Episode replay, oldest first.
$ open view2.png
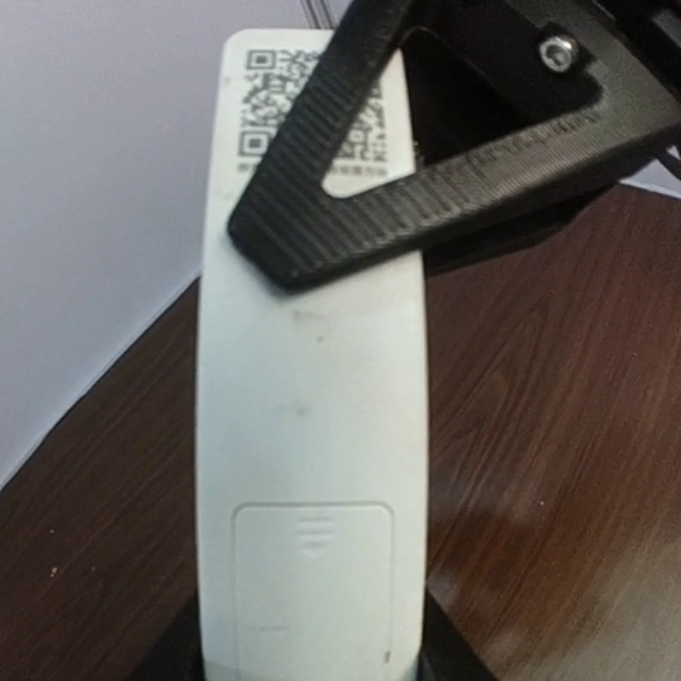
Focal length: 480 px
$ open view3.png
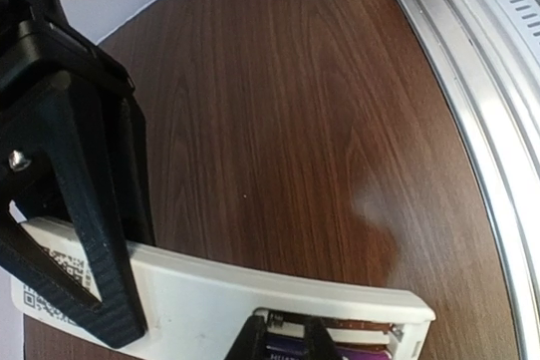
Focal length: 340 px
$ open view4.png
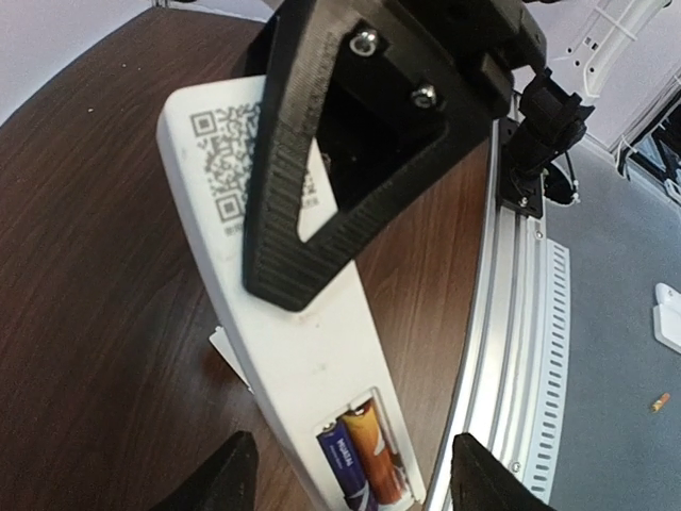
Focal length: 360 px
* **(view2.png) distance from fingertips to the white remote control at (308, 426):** 4.8 cm
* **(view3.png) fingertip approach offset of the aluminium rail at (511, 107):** 15.8 cm
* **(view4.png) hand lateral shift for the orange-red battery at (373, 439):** 0.6 cm to the right
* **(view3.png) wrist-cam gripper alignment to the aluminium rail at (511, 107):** 18.2 cm to the right, 3.1 cm up
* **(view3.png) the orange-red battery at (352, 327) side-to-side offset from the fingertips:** 2.2 cm to the right
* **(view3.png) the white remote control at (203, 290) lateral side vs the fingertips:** Left
